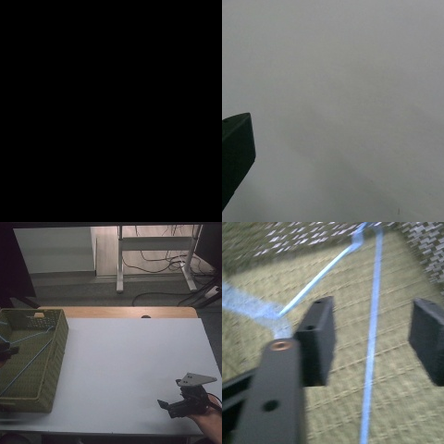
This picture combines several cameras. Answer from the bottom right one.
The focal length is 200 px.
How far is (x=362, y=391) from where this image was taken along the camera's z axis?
0.663 ft

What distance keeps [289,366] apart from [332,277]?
0.709ft

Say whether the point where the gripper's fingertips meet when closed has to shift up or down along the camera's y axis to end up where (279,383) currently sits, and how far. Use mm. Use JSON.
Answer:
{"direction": "down", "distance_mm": 20}

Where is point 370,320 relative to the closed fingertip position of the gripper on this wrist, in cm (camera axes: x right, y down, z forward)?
(2.5, -1.0, 13.0)

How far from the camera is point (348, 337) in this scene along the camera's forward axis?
0.753 feet

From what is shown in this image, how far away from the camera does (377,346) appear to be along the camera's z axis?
221 mm

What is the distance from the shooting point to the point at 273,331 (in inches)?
9.64

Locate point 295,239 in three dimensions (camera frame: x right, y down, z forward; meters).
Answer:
(-0.050, -0.129, 0.285)

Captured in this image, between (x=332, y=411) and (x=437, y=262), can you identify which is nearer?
(x=332, y=411)

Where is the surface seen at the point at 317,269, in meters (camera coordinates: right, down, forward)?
(-0.020, -0.085, 0.276)

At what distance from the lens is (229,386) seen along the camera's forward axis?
7.6 centimetres

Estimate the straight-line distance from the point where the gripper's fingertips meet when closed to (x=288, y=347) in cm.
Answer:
4.6

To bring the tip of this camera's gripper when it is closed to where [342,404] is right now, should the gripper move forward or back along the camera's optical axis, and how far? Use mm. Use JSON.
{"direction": "forward", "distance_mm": 94}

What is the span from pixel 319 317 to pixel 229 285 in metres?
0.230

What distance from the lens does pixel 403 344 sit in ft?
0.718

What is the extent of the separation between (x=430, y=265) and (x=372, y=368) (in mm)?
157

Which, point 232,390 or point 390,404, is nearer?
point 232,390

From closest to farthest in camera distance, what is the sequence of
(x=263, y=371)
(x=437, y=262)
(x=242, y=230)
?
(x=263, y=371) → (x=437, y=262) → (x=242, y=230)

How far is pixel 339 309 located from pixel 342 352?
56mm

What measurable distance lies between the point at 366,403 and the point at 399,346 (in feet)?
0.236

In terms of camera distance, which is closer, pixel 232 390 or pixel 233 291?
pixel 232 390

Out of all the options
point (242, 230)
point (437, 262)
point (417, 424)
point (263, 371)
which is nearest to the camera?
point (263, 371)

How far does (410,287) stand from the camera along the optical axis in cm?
25.1

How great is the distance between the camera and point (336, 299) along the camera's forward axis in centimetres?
25.4

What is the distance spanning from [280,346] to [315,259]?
0.229 metres

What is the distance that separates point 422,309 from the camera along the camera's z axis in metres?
0.094

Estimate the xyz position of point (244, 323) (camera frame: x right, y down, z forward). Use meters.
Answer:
(-0.102, -0.011, 0.252)
